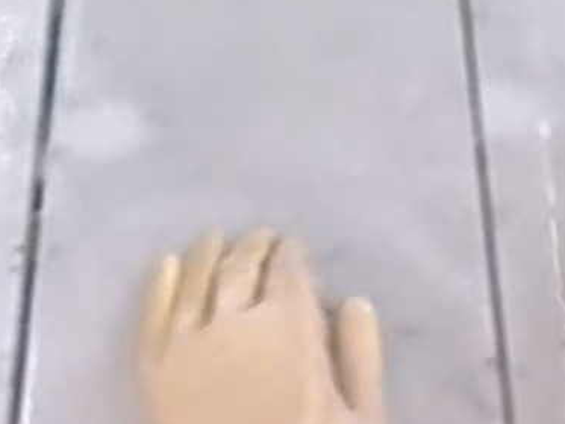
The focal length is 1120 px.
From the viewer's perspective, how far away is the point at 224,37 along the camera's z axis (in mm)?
561

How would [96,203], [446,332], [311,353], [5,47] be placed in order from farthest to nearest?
[5,47]
[96,203]
[446,332]
[311,353]

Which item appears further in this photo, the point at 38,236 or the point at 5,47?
the point at 5,47

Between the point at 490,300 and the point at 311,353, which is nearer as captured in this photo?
the point at 311,353

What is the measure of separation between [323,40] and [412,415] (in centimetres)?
19.6

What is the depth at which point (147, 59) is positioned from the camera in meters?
0.559

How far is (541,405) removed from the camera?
454 millimetres

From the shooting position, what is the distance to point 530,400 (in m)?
0.455

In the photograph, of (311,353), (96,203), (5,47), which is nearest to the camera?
(311,353)

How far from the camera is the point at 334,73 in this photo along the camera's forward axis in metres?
0.544

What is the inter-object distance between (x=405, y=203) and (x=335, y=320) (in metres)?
0.074

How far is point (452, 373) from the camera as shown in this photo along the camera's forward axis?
46.7 centimetres

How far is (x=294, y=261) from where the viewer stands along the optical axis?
1.512ft

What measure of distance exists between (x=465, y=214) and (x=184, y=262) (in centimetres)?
12.7

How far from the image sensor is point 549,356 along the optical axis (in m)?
0.461

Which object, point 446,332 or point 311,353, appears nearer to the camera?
point 311,353

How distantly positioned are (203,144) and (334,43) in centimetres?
8.3

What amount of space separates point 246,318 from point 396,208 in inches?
4.22

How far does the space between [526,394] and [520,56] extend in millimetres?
167

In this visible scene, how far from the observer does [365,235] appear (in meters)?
0.503

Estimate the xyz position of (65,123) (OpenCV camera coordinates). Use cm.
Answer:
(-10.4, -4.3, 55.5)

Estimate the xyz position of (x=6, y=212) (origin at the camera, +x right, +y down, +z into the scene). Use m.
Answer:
(-0.128, 0.000, 0.538)

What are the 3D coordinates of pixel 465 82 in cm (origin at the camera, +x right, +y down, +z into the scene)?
(8.7, -6.2, 53.0)
